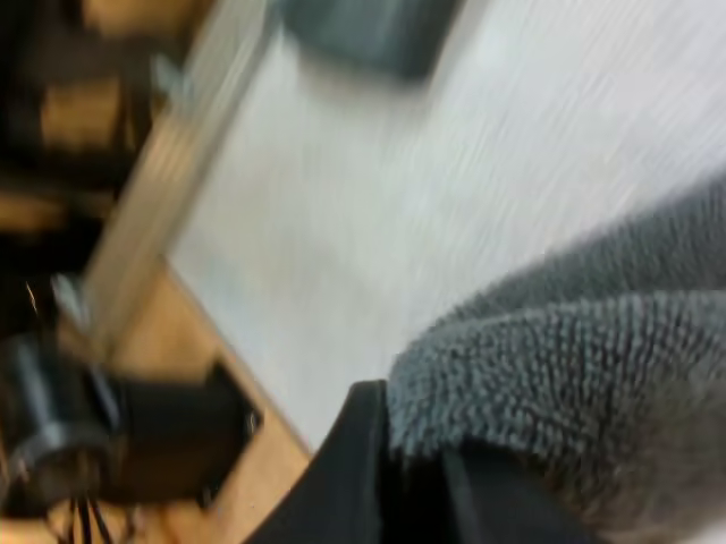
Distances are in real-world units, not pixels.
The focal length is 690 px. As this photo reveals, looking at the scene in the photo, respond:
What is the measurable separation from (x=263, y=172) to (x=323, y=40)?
0.118m

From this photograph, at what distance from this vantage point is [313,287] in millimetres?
456

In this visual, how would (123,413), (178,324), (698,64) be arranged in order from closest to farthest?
1. (698,64)
2. (123,413)
3. (178,324)

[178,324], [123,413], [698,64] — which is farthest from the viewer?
[178,324]

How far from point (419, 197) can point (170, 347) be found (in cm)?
25.9

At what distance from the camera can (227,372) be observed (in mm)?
498

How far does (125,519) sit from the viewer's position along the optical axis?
0.532m

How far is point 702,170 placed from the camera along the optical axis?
0.301m

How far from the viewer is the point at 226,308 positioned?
51.8 centimetres

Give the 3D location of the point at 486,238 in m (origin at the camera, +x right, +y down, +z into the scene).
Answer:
(0.062, -0.024, 0.371)

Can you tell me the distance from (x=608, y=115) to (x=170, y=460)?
13.02 inches

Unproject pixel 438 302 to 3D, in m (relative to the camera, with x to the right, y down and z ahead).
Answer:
(0.037, 0.011, 0.384)

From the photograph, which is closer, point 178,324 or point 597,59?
point 597,59

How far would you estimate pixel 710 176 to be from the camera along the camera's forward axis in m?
0.299

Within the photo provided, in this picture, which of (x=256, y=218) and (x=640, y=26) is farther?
(x=256, y=218)

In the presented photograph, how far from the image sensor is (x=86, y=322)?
64.5cm

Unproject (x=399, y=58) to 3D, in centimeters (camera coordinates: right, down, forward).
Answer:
(1.7, -13.2, 40.6)

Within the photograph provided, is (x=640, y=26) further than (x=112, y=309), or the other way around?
(x=112, y=309)

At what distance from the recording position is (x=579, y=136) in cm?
34.6

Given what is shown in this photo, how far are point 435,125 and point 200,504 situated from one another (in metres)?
0.307

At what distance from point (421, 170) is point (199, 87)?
27.2 centimetres

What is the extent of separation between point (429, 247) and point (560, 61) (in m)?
0.120

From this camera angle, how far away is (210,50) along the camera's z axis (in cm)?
59.1
